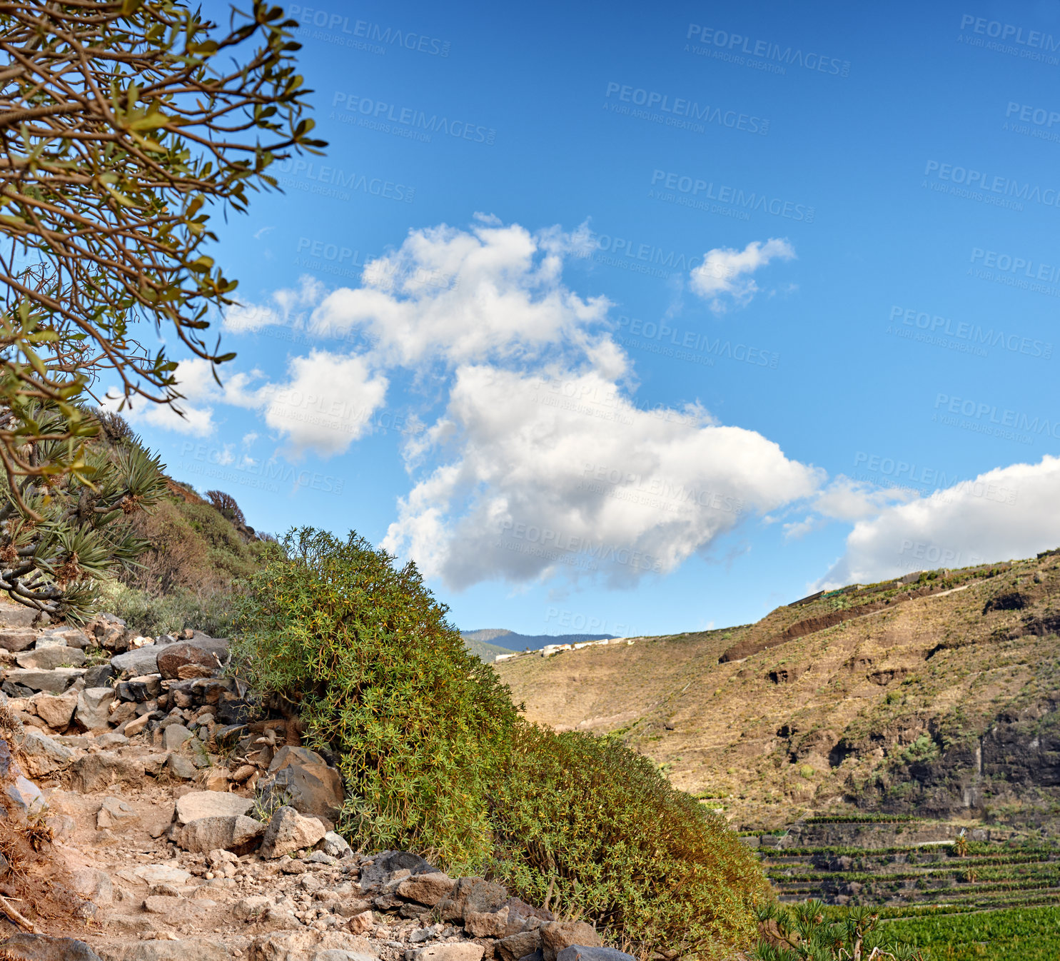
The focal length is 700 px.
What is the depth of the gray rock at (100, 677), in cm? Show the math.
Opposite edges: (82, 677), (114, 677)
Real size ≈ 36.9 cm
Apparent size = 114 - 82 = 32 px
Depth = focal length · real size / apparent size = 700 · 36.9 / 32 = 807.2 cm
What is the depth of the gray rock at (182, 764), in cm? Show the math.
Opposite edges: (166, 766), (195, 766)
Real size ≈ 26.2 cm
Apparent size = 195 - 166 = 29 px
Depth = focal length · real size / apparent size = 700 · 26.2 / 29 = 632.4 cm
